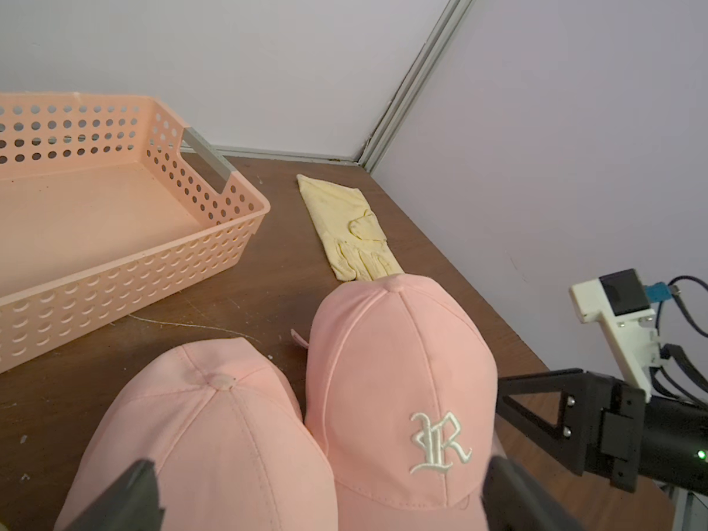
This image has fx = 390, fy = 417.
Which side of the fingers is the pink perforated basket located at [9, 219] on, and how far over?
To be in line with the pink perforated basket located at [9, 219], the fingertips should slide 0.278 meters left.
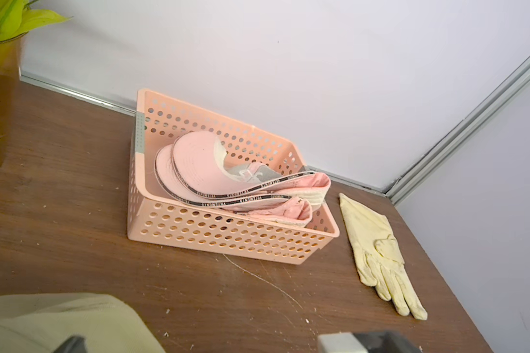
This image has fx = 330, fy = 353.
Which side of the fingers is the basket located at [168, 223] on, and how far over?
To be in line with the basket located at [168, 223], the fingertips should slide 0.069 meters left.
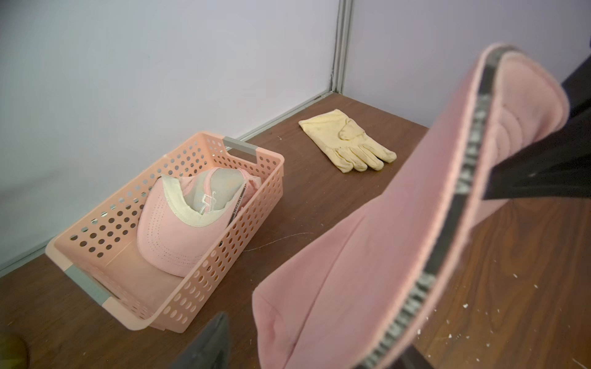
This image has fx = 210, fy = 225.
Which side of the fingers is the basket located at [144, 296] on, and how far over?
To be in line with the basket located at [144, 296], the fingertips should slide 0.221 meters left.
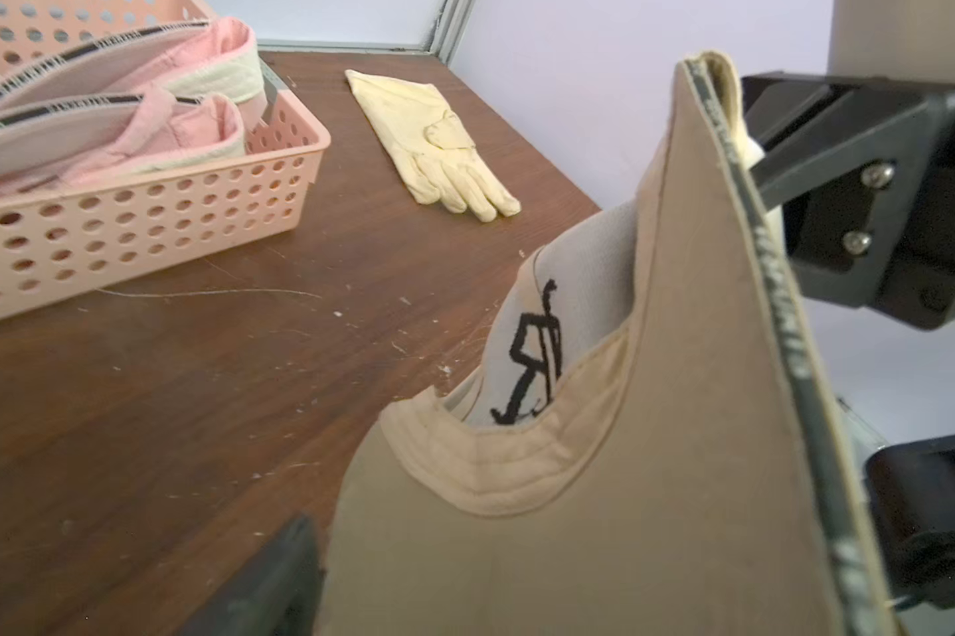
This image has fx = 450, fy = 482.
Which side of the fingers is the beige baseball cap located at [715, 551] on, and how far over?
To be in line with the beige baseball cap located at [715, 551], the fingertips should slide 0.024 meters right.
